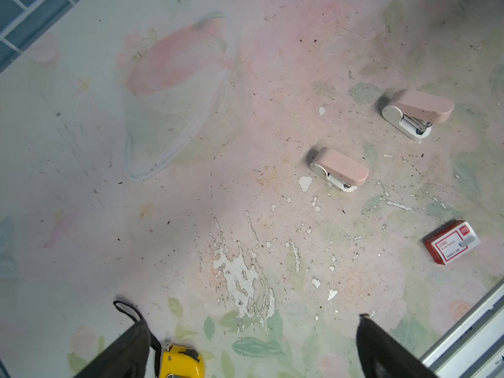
In the photo, the box at (455, 240) is found to the right of the gripper.
The straight-line distance between the gripper tips and the stapler at (415, 109) is 0.301 m.
Ignoring sideways offset, the box at (455, 240) is ahead of the fingertips along the approach axis by 0.151 m.
